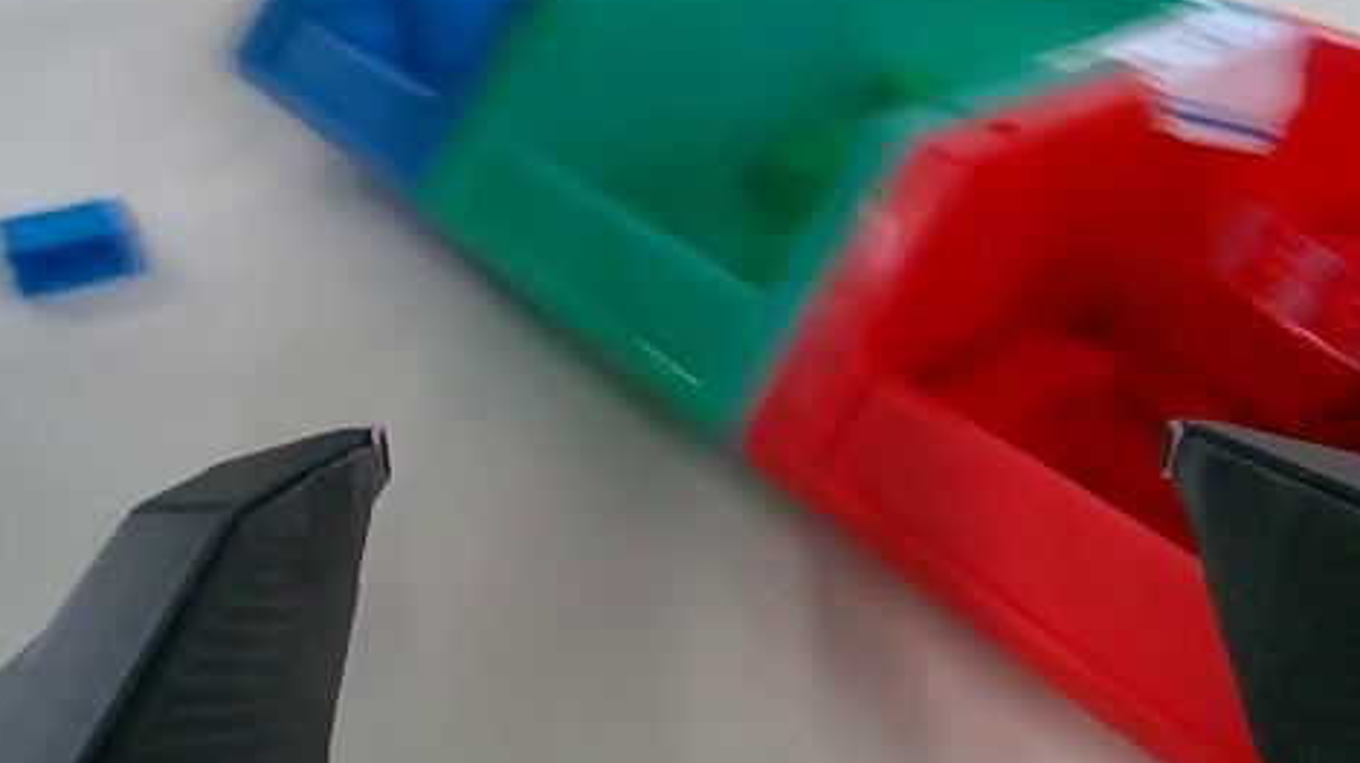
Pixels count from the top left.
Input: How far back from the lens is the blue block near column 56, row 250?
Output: 11.2in
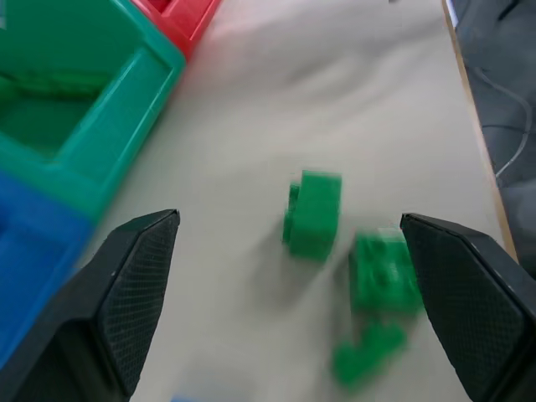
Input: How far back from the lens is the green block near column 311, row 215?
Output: 5.7in
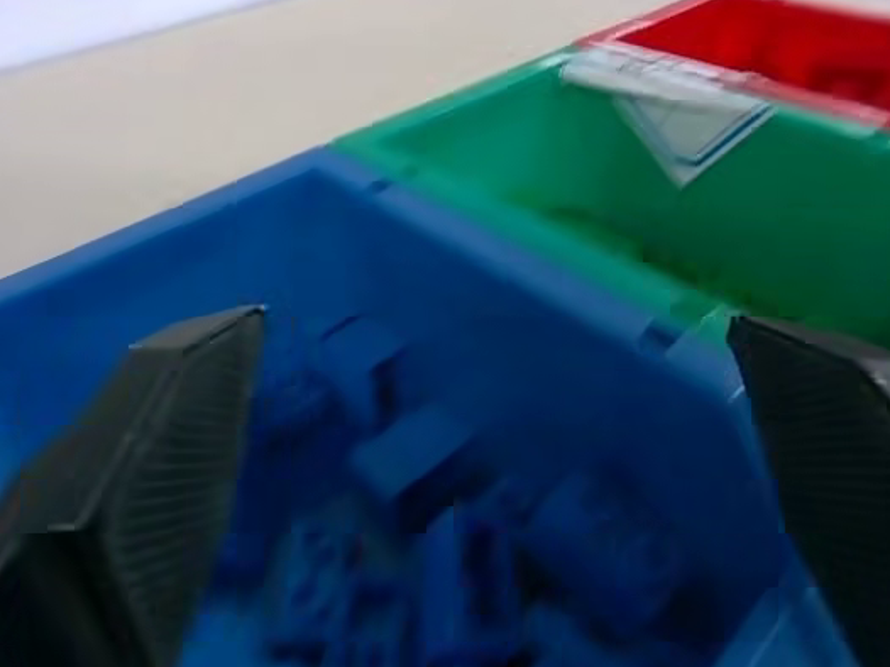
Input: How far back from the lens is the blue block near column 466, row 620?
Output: 5.9in
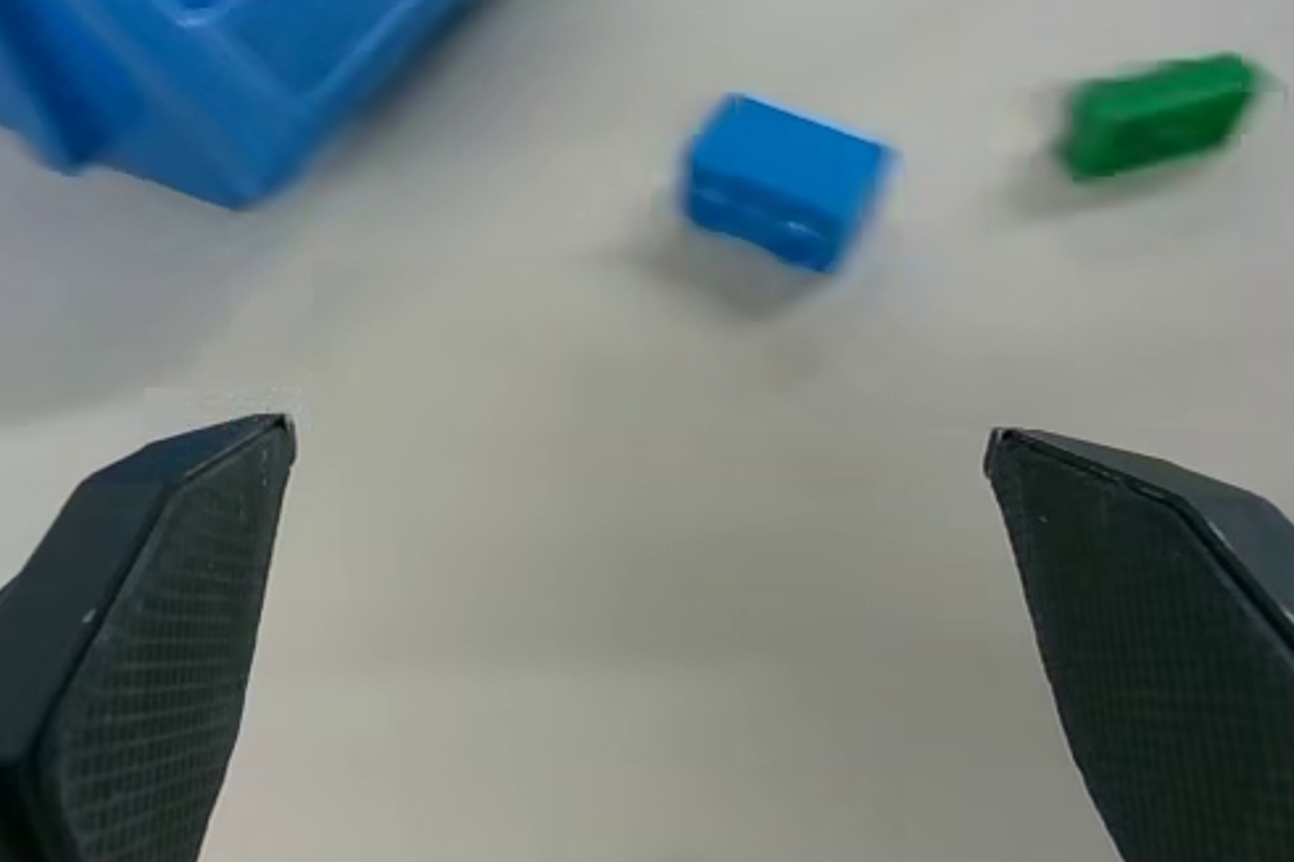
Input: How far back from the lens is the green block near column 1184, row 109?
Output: 6.9in
